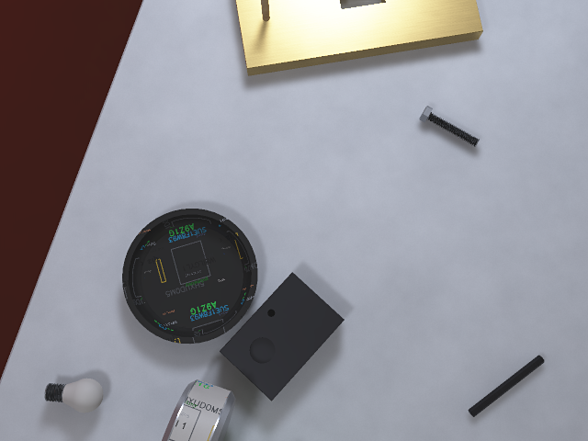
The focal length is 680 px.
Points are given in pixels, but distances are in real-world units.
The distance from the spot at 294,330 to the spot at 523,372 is 0.183 metres.
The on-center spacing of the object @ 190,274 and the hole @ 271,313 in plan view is 0.071 metres.
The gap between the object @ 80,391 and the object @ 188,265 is 0.055 metres.
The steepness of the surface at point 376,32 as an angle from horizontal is 0°.
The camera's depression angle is 80°.
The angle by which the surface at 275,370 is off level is 0°.
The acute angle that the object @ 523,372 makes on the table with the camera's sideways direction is 36°.
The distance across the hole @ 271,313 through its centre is 0.006 metres.
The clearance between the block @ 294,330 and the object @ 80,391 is 0.095 metres.
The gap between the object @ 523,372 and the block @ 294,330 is 0.119 metres.
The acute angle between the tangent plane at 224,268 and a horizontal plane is 0°.
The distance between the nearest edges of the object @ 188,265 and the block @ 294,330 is 0.005 metres.
